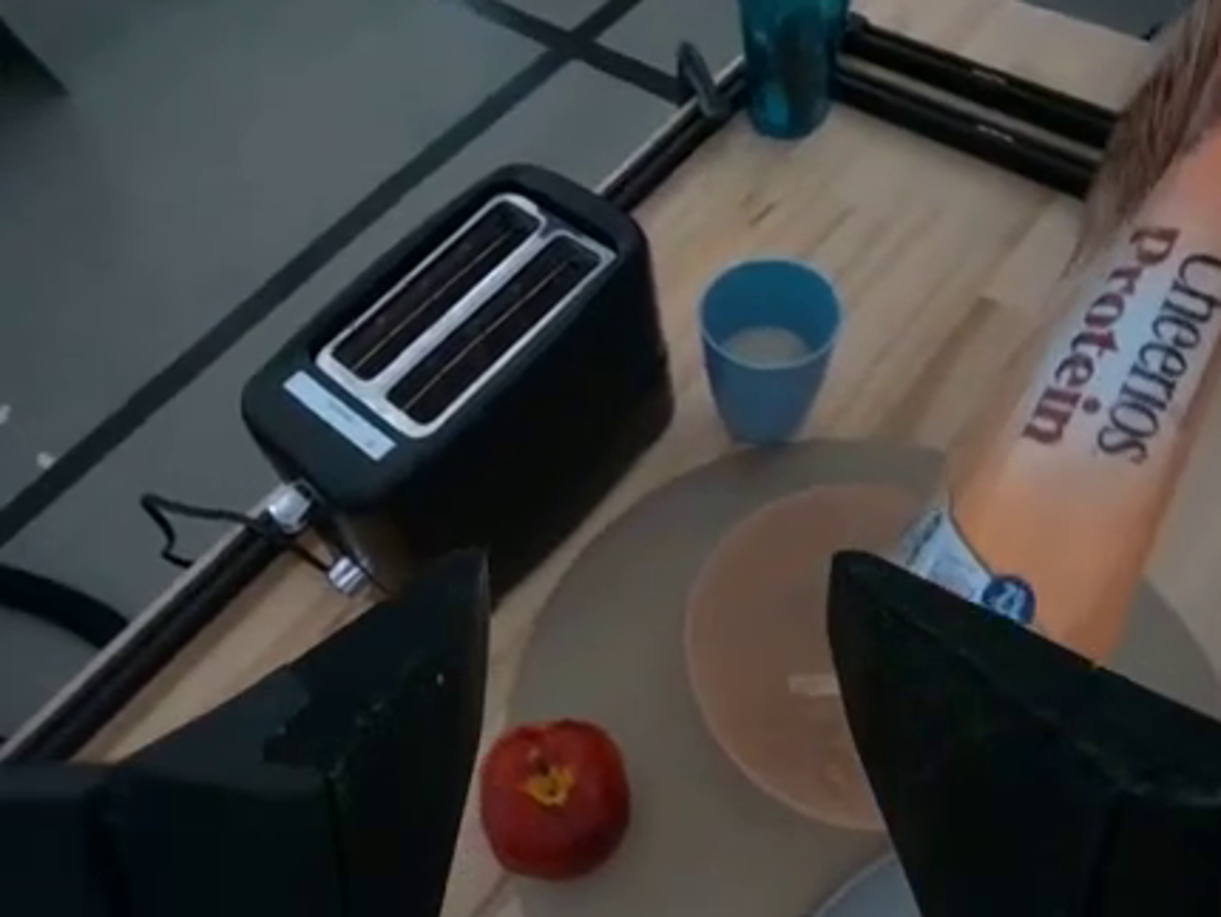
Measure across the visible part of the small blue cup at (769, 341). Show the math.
True size ≈ 11.3 cm
Opposite edges: (769, 259), (769, 444)
Apparent size = 444 − 259 = 185 px
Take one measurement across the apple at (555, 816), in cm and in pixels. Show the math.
True size ≈ 6.8 cm
Opposite edges: (555, 722), (555, 878)
Apparent size = 878 − 722 = 156 px
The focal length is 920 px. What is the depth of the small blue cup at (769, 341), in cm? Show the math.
Depth = focal length × true size ÷ apparent size = 920 × 11.3 ÷ 185 = 56.2 cm
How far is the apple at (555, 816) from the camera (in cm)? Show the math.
Depth = focal length × true size ÷ apparent size = 920 × 6.8 ÷ 156 = 40.1 cm
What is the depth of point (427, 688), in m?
0.08
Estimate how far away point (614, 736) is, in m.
0.50
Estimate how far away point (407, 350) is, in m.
0.47
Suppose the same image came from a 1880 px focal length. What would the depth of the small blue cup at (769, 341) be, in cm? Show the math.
Depth = focal length × true size ÷ apparent size = 1880 × 11.3 ÷ 185 = 114.8 cm
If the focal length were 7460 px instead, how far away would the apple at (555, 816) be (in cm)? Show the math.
Depth = focal length × true size ÷ apparent size = 7460 × 6.8 ÷ 156 = 325.2 cm
